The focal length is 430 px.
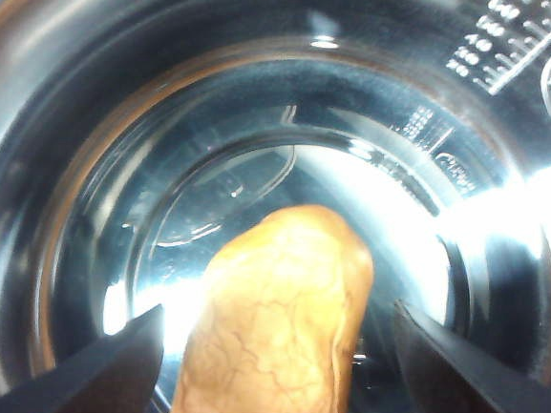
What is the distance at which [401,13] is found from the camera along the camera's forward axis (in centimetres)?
12.8

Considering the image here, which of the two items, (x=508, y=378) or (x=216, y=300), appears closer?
(x=508, y=378)

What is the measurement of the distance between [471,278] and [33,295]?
0.540 ft

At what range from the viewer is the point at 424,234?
17.4cm

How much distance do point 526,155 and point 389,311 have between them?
75 millimetres

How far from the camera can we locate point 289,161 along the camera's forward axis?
7.22 inches

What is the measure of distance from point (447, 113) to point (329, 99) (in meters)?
0.044

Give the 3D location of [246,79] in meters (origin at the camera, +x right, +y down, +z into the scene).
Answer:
(-0.011, -0.048, 0.166)

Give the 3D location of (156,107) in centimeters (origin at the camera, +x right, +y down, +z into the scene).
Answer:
(-4.5, -3.8, 16.6)

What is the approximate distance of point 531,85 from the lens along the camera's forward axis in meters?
0.120

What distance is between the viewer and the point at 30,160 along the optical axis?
14.7cm

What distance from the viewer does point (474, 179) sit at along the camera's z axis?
156 mm

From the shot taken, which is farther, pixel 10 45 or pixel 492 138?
pixel 492 138

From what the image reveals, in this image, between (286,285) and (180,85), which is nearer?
(286,285)

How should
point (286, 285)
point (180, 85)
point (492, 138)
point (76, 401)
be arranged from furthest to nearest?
1. point (180, 85)
2. point (492, 138)
3. point (286, 285)
4. point (76, 401)

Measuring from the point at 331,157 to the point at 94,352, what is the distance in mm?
120

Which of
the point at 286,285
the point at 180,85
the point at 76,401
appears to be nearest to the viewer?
the point at 76,401

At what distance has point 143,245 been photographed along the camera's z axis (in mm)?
184

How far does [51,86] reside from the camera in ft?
0.455

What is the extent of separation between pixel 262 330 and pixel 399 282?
0.274ft

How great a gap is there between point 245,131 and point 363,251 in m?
0.082

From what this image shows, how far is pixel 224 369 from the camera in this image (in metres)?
0.107

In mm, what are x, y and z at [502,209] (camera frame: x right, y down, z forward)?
(79, 1, 150)
